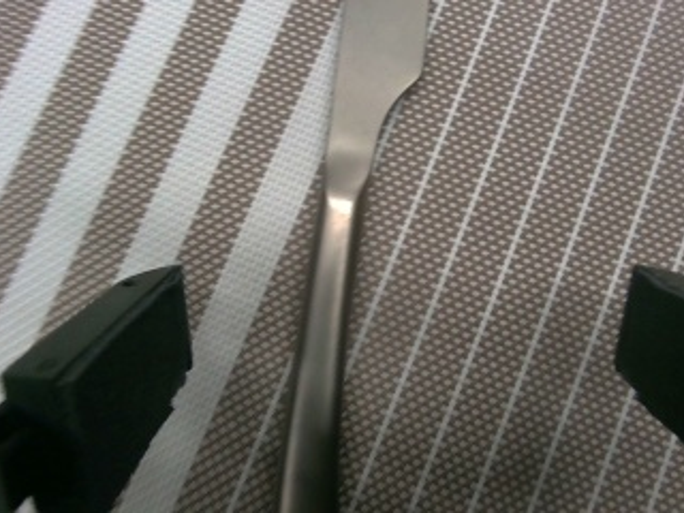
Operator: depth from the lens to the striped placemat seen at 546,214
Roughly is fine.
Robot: Approximately 110 mm
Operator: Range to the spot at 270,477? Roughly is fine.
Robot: Approximately 107 mm
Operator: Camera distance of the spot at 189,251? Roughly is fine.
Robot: Approximately 112 mm
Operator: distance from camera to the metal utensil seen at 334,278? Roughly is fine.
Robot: Approximately 108 mm
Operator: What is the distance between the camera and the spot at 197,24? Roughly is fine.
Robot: Approximately 117 mm
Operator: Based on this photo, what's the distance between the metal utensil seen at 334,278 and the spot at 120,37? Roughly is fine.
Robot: Approximately 81 mm
